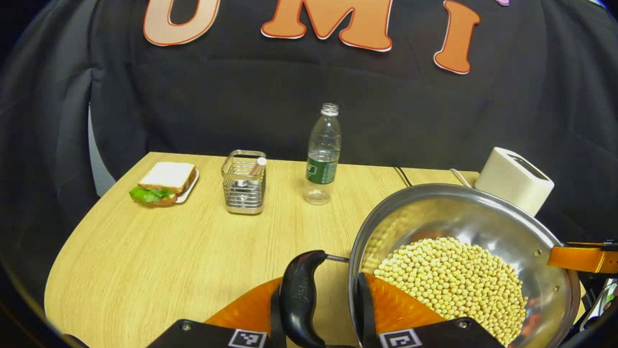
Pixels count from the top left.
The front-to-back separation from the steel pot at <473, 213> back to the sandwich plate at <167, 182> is 179 mm.
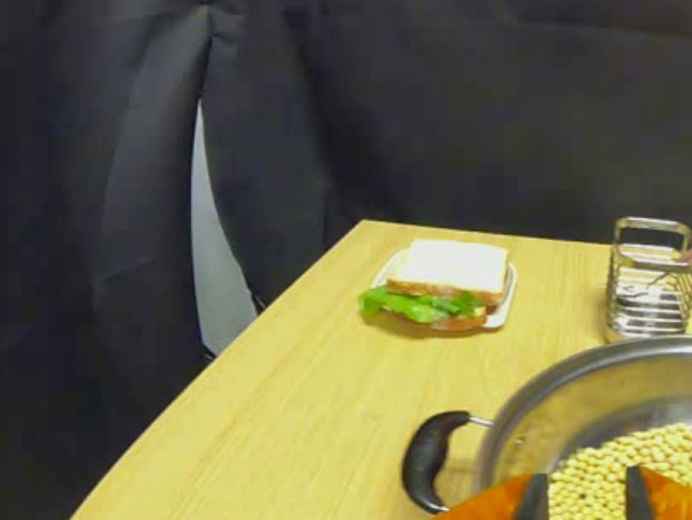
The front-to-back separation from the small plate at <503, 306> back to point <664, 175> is 135 mm.
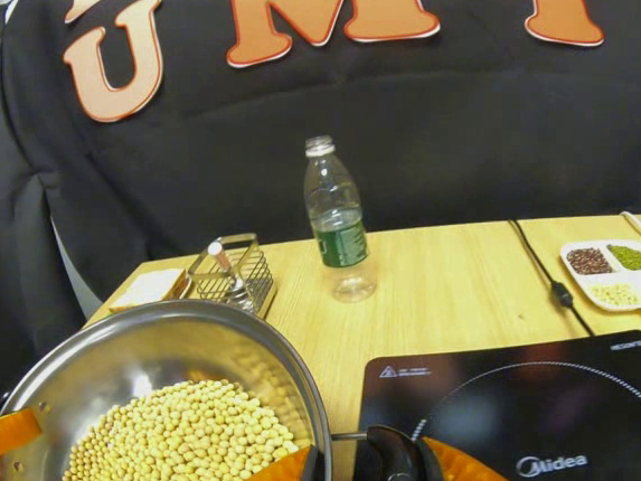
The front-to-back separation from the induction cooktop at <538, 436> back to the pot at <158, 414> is 49 mm.
